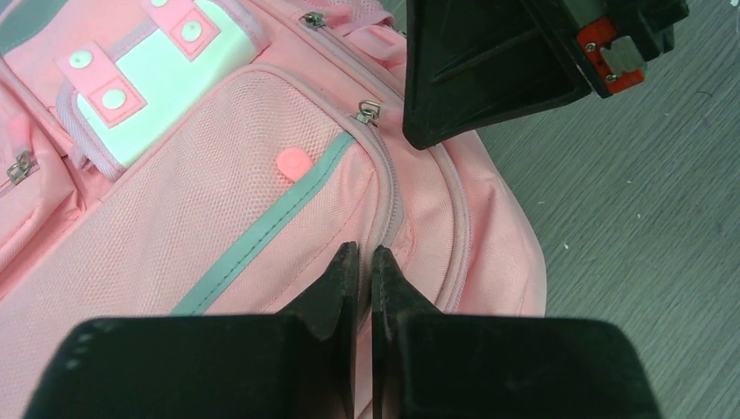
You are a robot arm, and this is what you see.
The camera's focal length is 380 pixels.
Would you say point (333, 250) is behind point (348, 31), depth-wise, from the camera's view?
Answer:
no
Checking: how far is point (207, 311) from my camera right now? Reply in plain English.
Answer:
6.2 inches from the camera.
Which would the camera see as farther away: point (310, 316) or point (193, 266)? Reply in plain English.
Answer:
Point (193, 266) is the more distant one.
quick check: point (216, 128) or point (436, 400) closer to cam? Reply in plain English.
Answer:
The closer one is point (436, 400).
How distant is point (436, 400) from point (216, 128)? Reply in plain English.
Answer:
7.3 inches or so.
